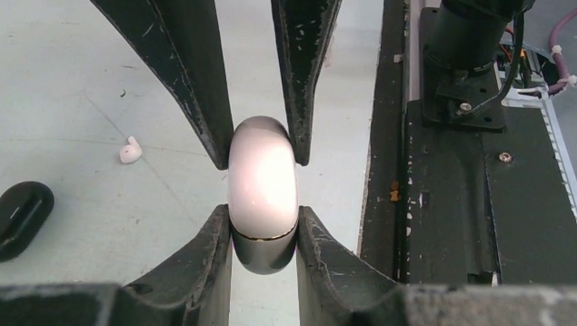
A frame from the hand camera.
How far does the camera sit from the spot at pixel (451, 237)? -> 282 mm
I'm wondering how far the spot at pixel (266, 189) is from the spot at pixel (442, 11). -> 324 mm
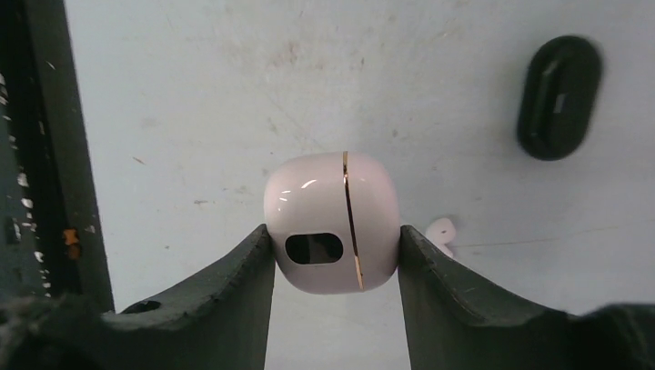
How far does the camera sit from the spot at pixel (16, 223)? -> 220 mm
I'm wondering how far the spot at pixel (300, 209) is from the spot at pixel (16, 223). -> 190 mm
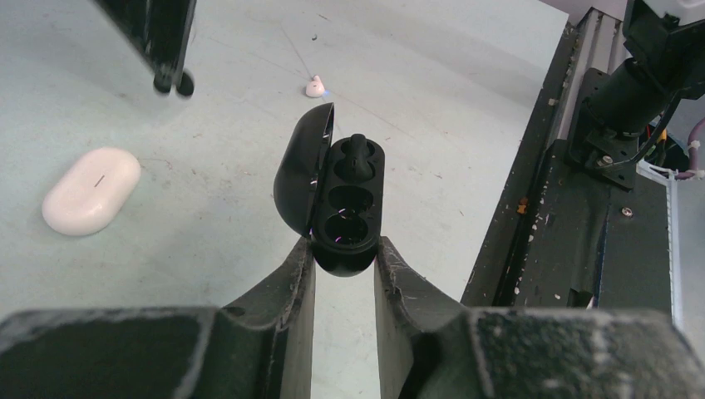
How far does the camera sit from the spot at pixel (535, 229)? -> 303 mm
I'm wondering how far the spot at pixel (341, 156) is from the spot at pixel (535, 229). -> 230 mm
